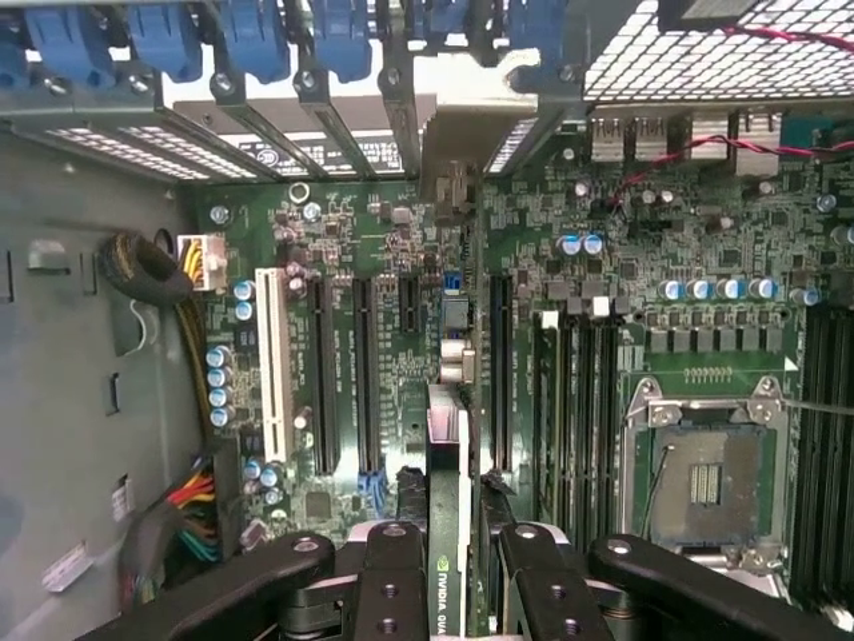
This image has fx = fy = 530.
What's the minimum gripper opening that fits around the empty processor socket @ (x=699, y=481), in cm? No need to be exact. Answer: 4 cm.
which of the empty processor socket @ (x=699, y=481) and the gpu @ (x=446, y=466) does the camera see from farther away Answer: The empty processor socket.
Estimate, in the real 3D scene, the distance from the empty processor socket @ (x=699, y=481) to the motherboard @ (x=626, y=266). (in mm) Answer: 107 mm.
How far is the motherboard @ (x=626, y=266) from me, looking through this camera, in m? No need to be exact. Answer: 0.23 m.
